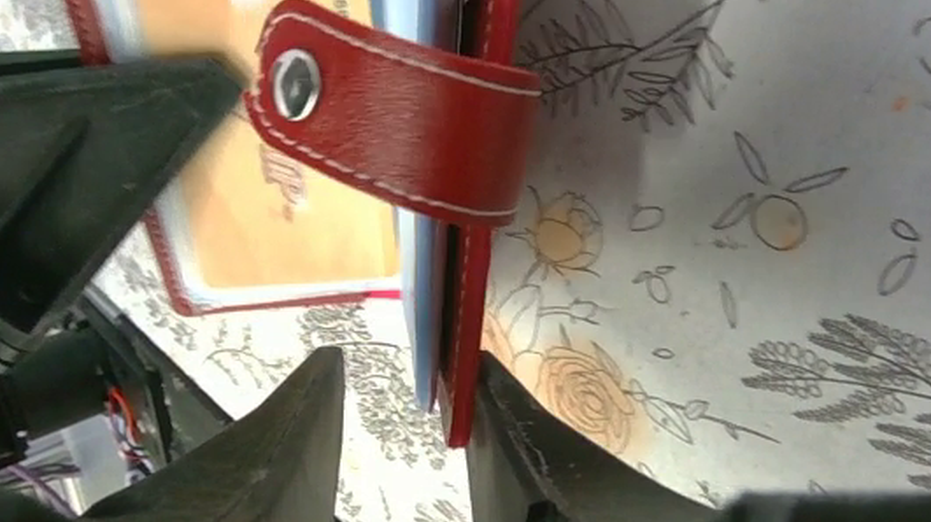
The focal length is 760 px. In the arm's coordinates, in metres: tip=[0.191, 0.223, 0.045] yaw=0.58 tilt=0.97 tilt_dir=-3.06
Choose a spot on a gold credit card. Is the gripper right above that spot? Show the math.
Gold credit card: pixel (288, 228)
Going straight down, the gripper lands at: (549, 300)
Offset right in the image ≈ -0.062 m
Offset up in the image ≈ 0.006 m
Image right, in the arm's axes = (cos(yaw), sin(yaw)) = (cos(0.58), sin(0.58)) = (0.836, 0.548)
Image up, in the arm's axes = (-sin(yaw), cos(yaw)) = (-0.548, 0.836)
Move = offset right × image right + offset up × image up = -0.062 × (0.836, 0.548) + 0.006 × (-0.548, 0.836) = (-0.055, -0.029) m
Target = tip + move = (0.191, 0.223) + (-0.055, -0.029) = (0.136, 0.194) m
Distance to move = √((-0.055)² + (-0.029)²) = 0.062 m
Lined up (within 0.02 m)? 0.062 ≥ 0.02, so no
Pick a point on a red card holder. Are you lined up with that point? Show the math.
Red card holder: pixel (418, 123)
Going straight down, the gripper lands at: (549, 300)
Offset right in the image ≈ 0.018 m, ignoring height (the point only appears left of the landing spot because of the viewpoint)
Offset up in the image ≈ 0.055 m
Image right, in the arm's axes = (cos(yaw), sin(yaw)) = (cos(0.58), sin(0.58)) = (0.836, 0.548)
Image up, in the arm's axes = (-sin(yaw), cos(yaw)) = (-0.548, 0.836)
Move = offset right × image right + offset up × image up = 0.018 × (0.836, 0.548) + 0.055 × (-0.548, 0.836) = (-0.015, 0.056) m
Target = tip + move = (0.191, 0.223) + (-0.015, 0.056) = (0.176, 0.279) m
Distance to move = √((-0.015)² + 0.056²) = 0.058 m
Lined up (within 0.02 m)? 0.058 ≥ 0.02, so no
